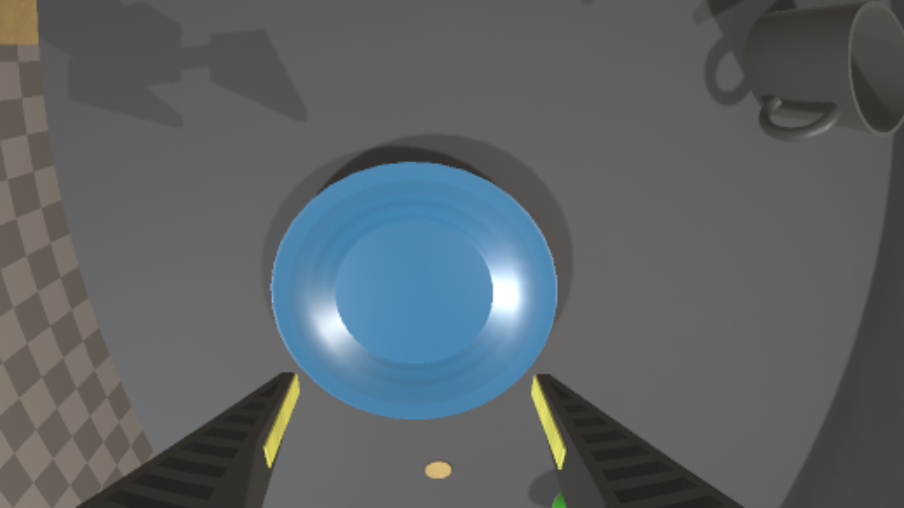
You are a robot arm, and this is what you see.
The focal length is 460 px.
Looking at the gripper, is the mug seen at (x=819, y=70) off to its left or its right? right
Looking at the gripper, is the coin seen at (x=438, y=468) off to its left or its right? right
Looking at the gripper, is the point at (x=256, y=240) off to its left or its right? left
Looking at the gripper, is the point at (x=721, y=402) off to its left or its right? right
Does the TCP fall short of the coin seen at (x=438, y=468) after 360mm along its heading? no
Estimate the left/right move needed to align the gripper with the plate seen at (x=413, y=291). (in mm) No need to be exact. left: 2mm
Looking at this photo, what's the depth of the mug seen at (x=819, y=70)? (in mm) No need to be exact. 192mm
